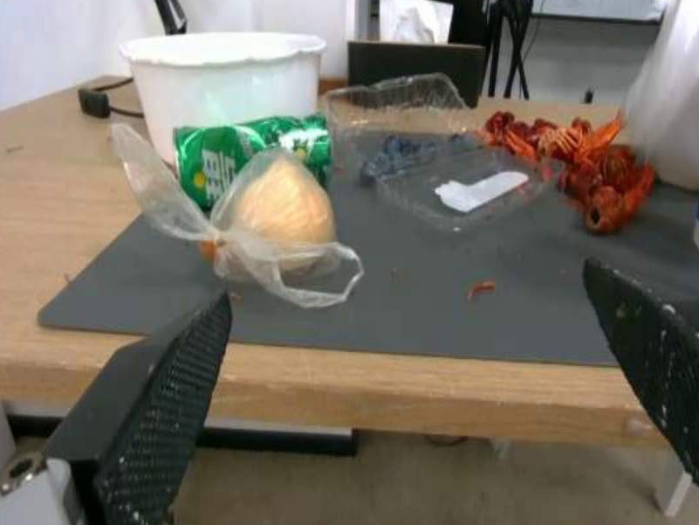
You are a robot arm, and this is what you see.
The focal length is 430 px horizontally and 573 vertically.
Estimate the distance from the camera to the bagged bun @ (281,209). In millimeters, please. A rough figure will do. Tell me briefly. Estimated at 301 millimetres.
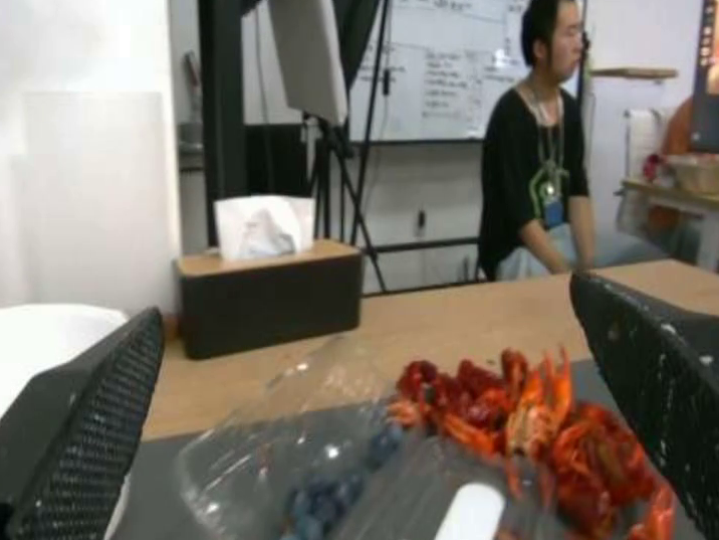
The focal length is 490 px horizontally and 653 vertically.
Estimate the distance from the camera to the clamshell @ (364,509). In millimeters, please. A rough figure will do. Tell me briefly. Estimated at 356 millimetres.
